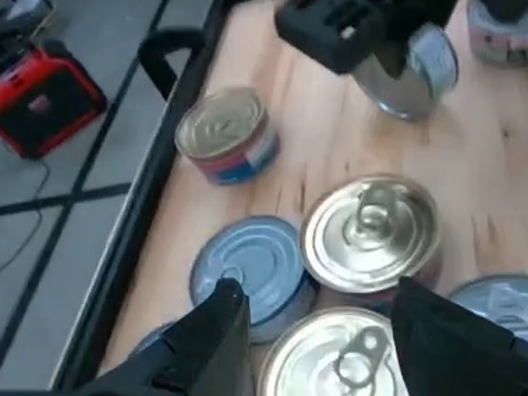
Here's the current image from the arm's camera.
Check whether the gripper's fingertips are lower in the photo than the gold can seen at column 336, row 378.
No.

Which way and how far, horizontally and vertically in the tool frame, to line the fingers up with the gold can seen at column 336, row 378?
It's 2.0 centimeters to the right and 9.8 centimeters down in the gripper's frame.

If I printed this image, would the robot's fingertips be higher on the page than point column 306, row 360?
Yes.

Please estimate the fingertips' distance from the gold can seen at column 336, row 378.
13.8 centimeters away.

